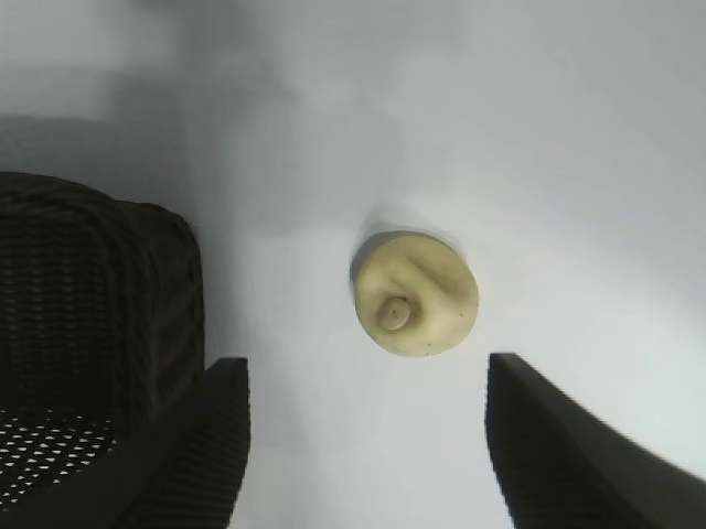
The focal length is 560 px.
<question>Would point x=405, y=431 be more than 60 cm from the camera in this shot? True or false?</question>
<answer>False</answer>
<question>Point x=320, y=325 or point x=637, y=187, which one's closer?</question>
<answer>Point x=637, y=187</answer>
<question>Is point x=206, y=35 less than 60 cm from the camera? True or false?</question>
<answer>True</answer>
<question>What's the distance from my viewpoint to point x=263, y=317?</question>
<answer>31.2 cm</answer>
